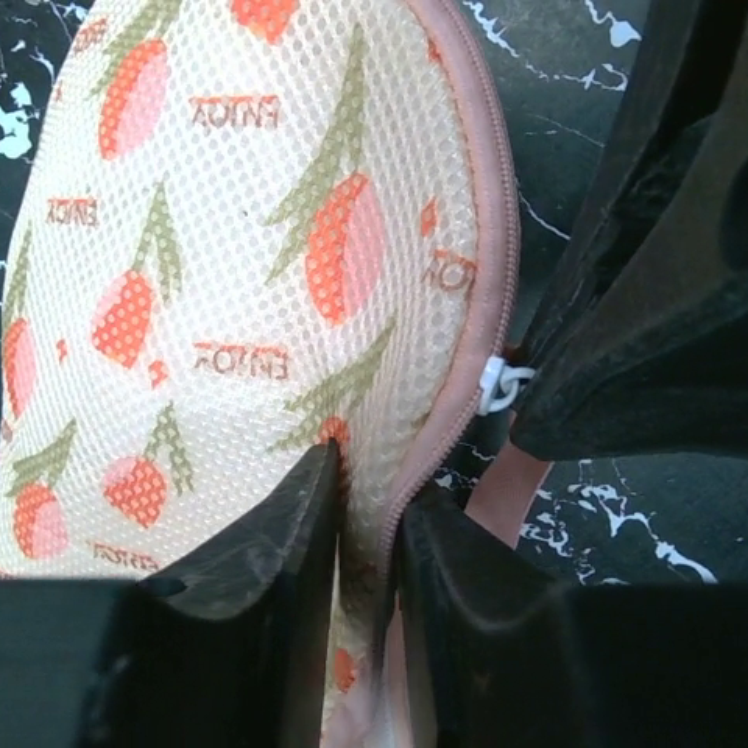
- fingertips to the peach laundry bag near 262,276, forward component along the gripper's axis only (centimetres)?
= 2.8
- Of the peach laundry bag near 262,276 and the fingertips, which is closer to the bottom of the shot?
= the fingertips
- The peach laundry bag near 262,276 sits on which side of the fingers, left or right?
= left
